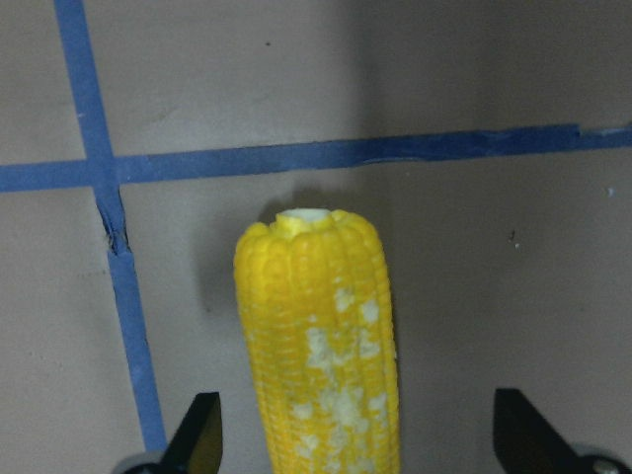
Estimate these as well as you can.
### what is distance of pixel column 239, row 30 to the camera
about 16 centimeters

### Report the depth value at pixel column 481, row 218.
about 18 centimeters

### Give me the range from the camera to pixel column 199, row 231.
about 18 centimeters

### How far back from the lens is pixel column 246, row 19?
about 16 centimeters

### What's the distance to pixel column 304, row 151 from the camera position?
about 17 centimeters

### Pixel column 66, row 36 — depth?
about 16 centimeters

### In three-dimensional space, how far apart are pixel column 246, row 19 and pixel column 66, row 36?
about 6 centimeters

